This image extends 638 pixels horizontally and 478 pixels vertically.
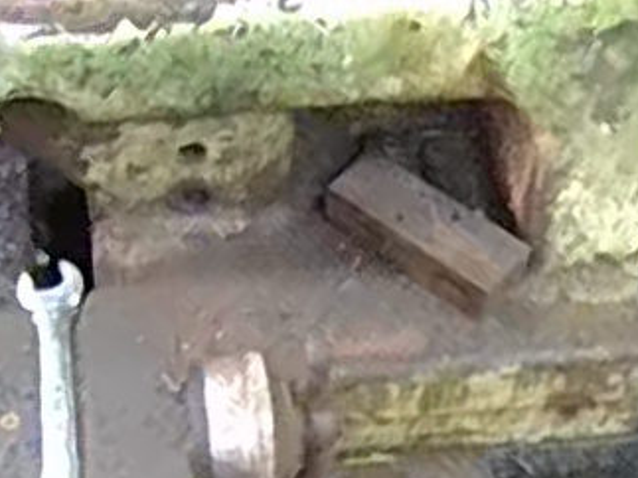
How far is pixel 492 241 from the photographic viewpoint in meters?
0.72

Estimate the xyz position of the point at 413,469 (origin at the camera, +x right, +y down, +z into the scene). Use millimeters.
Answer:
(51, 125, 706)

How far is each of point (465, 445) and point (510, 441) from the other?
0.03 m

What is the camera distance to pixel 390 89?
2.189ft

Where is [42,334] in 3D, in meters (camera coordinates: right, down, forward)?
(-0.128, 0.044, 0.586)

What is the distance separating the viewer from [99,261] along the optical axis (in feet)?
2.42

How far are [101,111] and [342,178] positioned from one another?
0.496 feet

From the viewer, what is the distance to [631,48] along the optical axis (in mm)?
657

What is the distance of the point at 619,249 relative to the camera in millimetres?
729

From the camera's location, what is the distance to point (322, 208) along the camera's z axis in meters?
0.75

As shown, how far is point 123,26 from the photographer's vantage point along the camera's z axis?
0.61m

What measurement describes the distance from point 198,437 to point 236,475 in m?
0.02

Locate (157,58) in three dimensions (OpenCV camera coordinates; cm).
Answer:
(-8.0, -8.9, 62.3)

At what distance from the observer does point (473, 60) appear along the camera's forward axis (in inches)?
25.69

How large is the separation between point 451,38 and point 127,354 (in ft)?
0.73

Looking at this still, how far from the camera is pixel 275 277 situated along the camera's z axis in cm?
73.3
